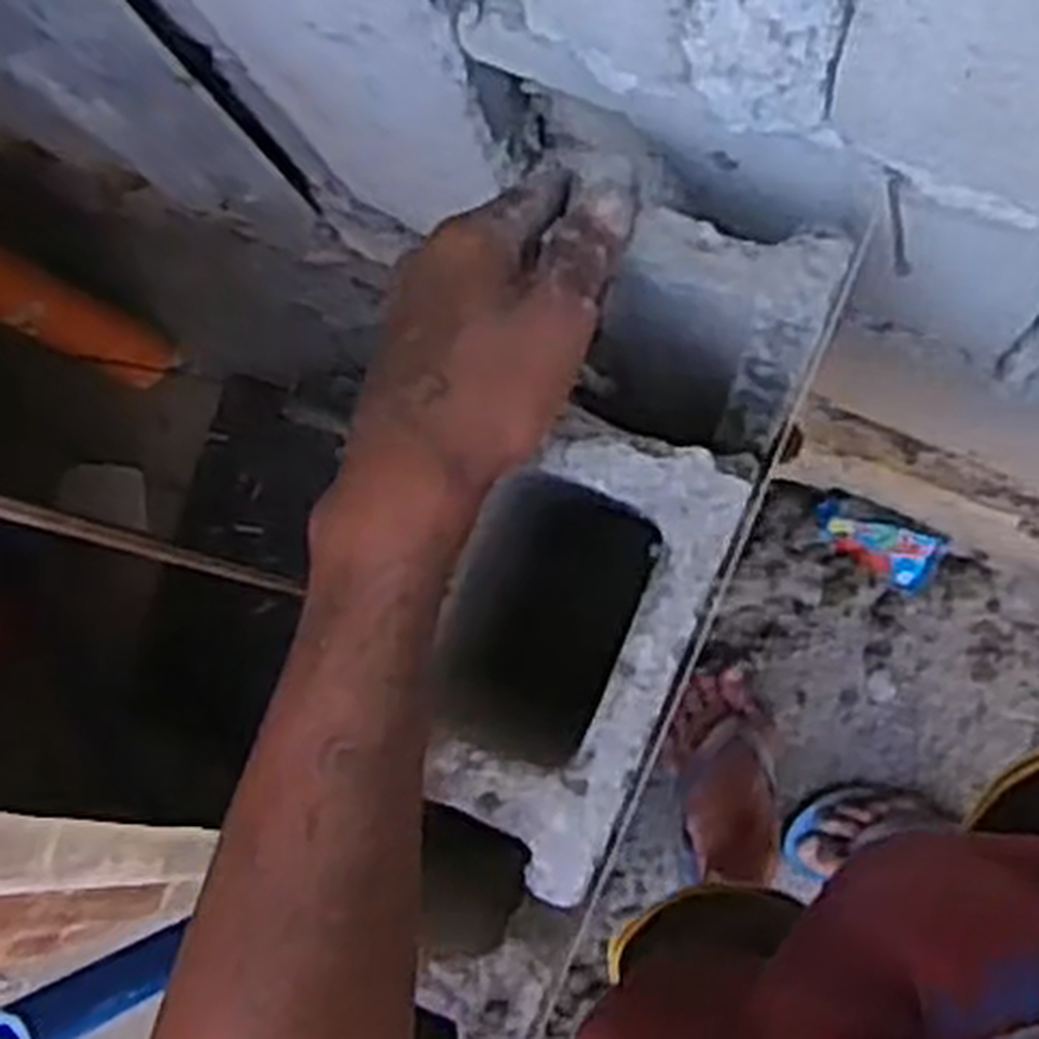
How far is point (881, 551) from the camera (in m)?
1.26
